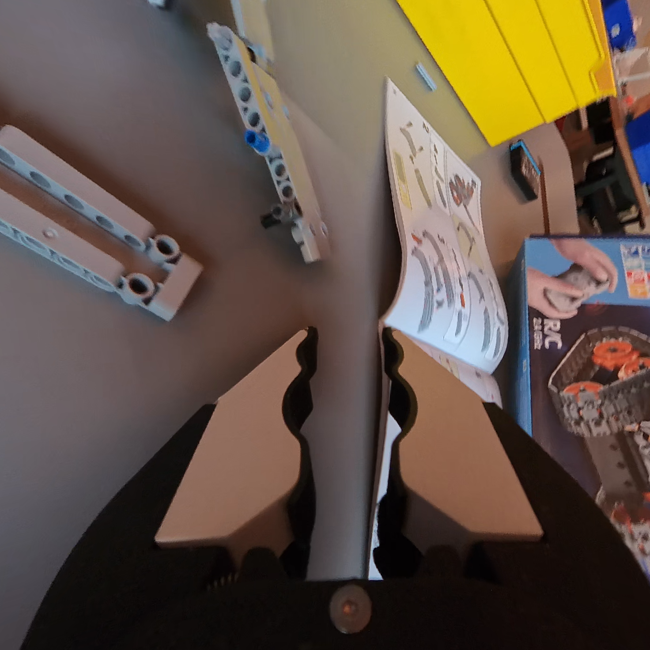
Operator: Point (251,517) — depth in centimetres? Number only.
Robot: 6.4
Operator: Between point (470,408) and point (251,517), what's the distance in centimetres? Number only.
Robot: 5.7
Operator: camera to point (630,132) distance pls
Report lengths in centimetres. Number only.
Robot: 174.0
